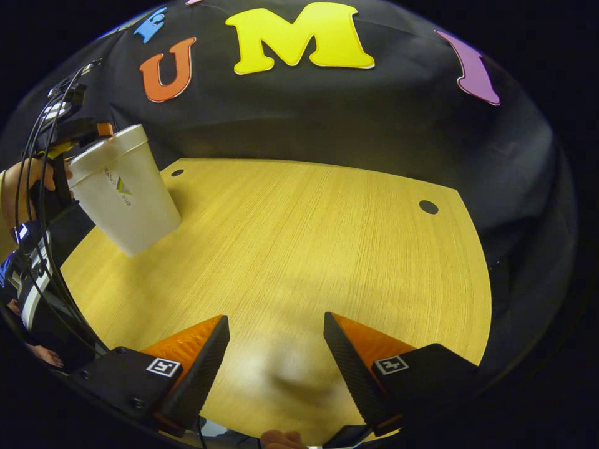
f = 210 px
Estimate how far the surface at x=438, y=159 lies from the surface at x=412, y=272 in the physical scene. Give it in meters. Roughly is fine. Use a full sentence.
In the real scene, the surface at x=412, y=272 and the surface at x=438, y=159 are separated by 0.38 m, point to point.
How far away does the surface at x=349, y=202 sit from the point where this was shot in meters? Roughly is fine. Use a full sentence.
The surface at x=349, y=202 sits 0.46 m from the camera.
In terms of depth, which comes first from the camera: the surface at x=412, y=272 or the surface at x=411, y=352? Use a full sentence.
Depth-wise, of the surface at x=412, y=272 and the surface at x=411, y=352, the nearer is the surface at x=411, y=352.
Tell me how far it is between the surface at x=249, y=83 and the surface at x=349, y=202. Give it in meters. Roughly is fine. Use a full sentence.
The actual distance between the surface at x=249, y=83 and the surface at x=349, y=202 is close to 0.45 m.
